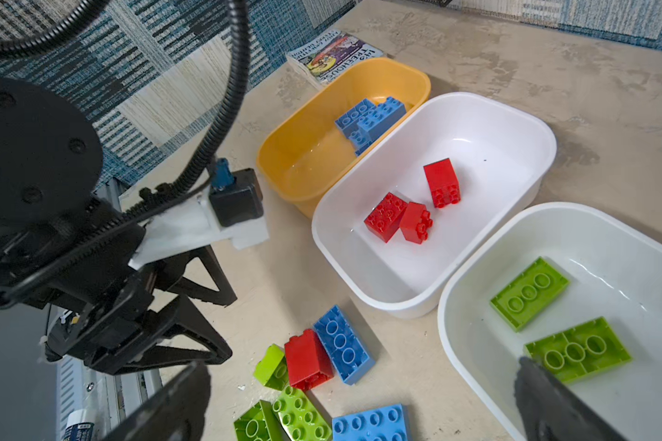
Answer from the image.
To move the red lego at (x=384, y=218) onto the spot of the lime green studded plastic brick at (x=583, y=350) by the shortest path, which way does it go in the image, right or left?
Right.
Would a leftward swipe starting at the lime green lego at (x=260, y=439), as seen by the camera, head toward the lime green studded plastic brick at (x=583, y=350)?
No.
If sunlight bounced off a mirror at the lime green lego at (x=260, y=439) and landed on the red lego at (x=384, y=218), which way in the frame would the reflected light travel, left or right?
Right.
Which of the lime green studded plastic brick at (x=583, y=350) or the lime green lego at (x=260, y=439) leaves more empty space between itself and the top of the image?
The lime green lego.
